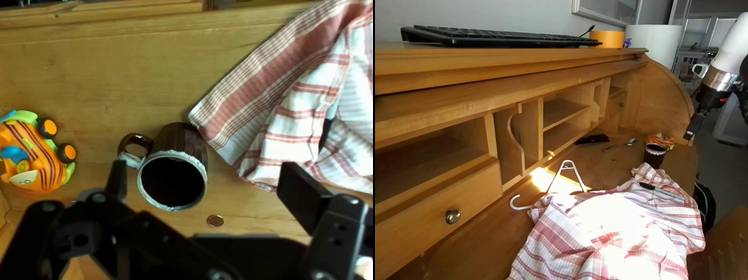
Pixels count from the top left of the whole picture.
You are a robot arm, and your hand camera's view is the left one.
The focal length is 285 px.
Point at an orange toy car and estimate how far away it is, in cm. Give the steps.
Pixel: (33, 155)
Edges: (1, 117), (58, 188)
Apparent size = sqrt((58 - 1)**2 + (188 - 117)**2) = 91 px
Real size ~ 11.7 cm
Depth = focal length * real size / apparent size = 285 * 11.7 / 91 = 36.6 cm
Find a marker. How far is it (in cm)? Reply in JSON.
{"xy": [326, 133], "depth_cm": 31.0}
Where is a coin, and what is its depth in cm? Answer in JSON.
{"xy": [215, 220], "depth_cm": 42.8}
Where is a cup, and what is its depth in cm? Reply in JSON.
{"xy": [180, 138], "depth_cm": 30.3}
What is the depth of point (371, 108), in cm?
27.9
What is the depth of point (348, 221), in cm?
9.5
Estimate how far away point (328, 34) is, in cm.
26.6
